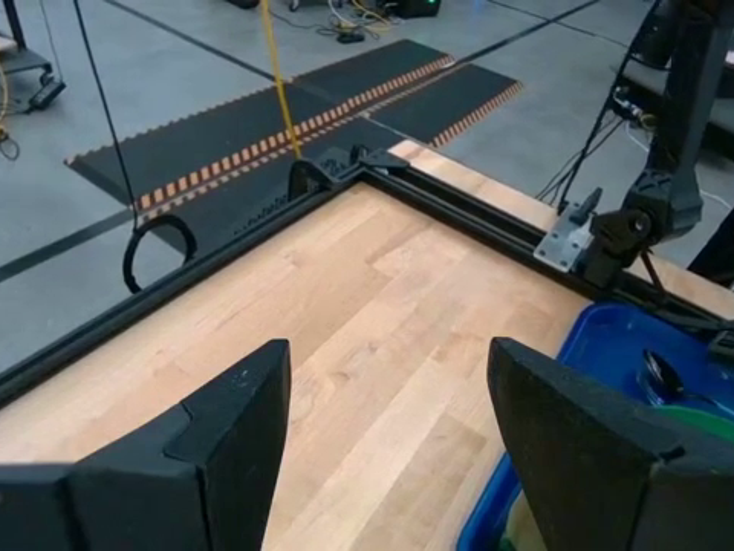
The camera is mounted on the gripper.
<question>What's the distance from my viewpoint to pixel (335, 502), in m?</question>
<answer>0.403m.</answer>
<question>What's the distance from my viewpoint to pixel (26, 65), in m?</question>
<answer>2.379m.</answer>
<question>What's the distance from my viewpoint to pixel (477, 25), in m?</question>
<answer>4.578m.</answer>
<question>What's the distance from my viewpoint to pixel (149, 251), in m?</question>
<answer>1.722m.</answer>
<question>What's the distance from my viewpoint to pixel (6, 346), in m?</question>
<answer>1.379m.</answer>
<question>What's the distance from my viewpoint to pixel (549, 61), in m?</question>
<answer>4.095m.</answer>
